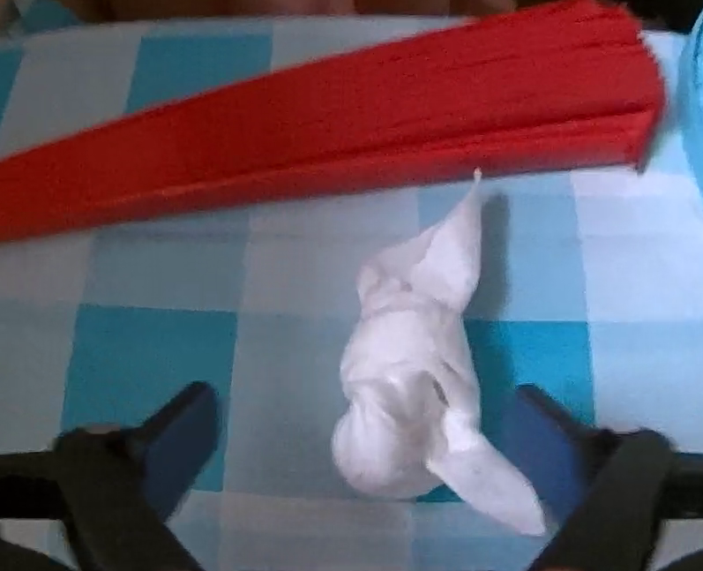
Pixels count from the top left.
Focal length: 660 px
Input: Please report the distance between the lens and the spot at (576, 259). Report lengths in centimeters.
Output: Roughly 21.2 cm.
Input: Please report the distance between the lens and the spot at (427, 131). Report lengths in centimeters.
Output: Roughly 21.0 cm.
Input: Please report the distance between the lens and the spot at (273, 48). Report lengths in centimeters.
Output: Roughly 24.4 cm.
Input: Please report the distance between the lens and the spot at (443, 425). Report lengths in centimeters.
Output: Roughly 16.3 cm.
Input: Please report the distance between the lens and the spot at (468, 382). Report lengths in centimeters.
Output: Roughly 16.6 cm.
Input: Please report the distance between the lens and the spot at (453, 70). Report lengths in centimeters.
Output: Roughly 21.3 cm.
